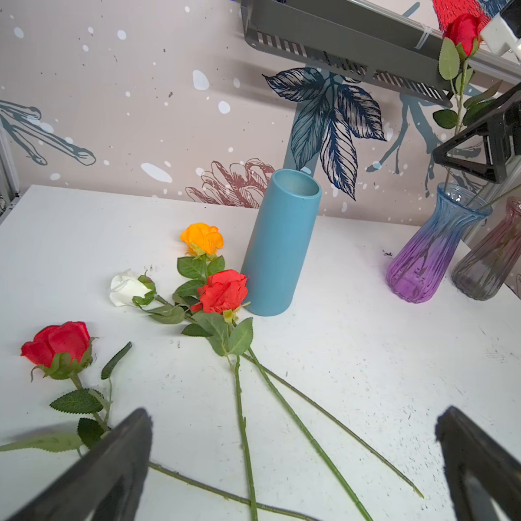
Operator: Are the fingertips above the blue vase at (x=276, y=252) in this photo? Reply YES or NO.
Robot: NO
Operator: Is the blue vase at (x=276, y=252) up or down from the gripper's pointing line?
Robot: Down
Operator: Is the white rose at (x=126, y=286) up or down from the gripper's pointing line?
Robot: Down
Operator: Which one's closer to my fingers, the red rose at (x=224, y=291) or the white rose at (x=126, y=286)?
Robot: The red rose
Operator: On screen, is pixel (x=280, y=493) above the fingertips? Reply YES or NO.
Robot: NO
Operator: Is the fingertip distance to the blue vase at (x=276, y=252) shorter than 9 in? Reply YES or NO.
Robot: NO
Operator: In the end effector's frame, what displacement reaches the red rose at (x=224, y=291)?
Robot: Left: 3.7 in, then down: 5.6 in, then forward: 11.3 in
